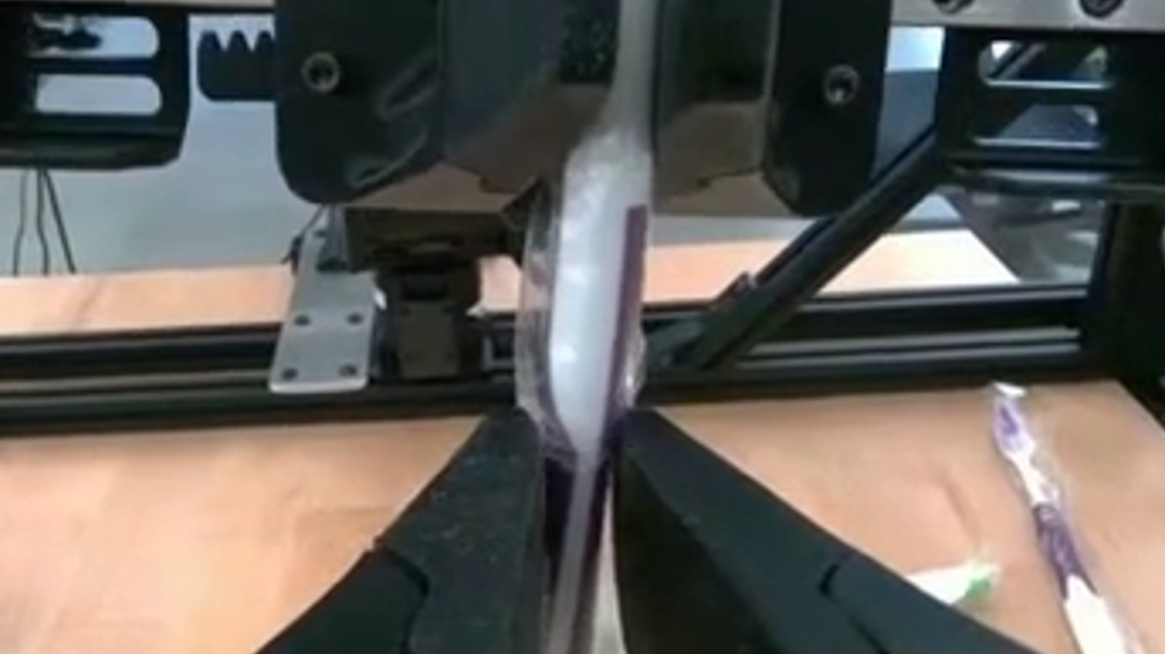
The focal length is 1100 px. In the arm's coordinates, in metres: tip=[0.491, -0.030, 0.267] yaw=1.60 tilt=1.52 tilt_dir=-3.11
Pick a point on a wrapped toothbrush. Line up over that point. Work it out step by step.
Wrapped toothbrush: at (577, 432)
Going straight down, the gripper lands at: (561, 446)
Offset right in the image ≈ 0.001 m
Offset up in the image ≈ -0.009 m
Image right, in the arm's axes = (cos(yaw), sin(yaw)) = (cos(1.60), sin(1.60)) = (-0.029, 1.000)
Image up, in the arm's axes = (-sin(yaw), cos(yaw)) = (-1.000, -0.029)
Move = offset right · image right + offset up · image up = 0.001 · (-0.029, 1.000) + (-0.009) · (-1.000, -0.029) = (0.009, 0.001) m
Target = tip + move = (0.491, -0.030) + (0.009, 0.001) = (0.500, -0.029) m
Distance to move = √(0.009² + 0.001²) = 0.009 m
Lined up before the move (within 0.02 m)? 0.009 < 0.02, so yes
